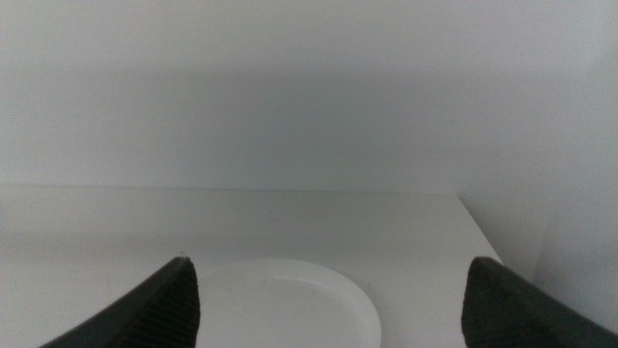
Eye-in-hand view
- What is the true 3D distance from point [323, 135] to the white bowl near [289, 304]? Roughly is fine. Don't use digits.
- Twenty-eight centimetres
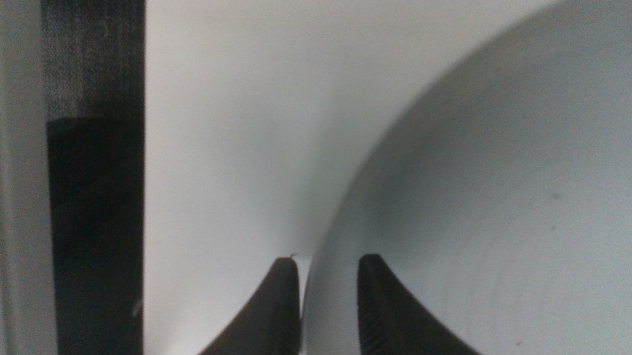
- What is the true 3D distance from the grey bowl near [495, 197] to point [537, 50]? Roughly is fine. Don't use digits.
- Four centimetres
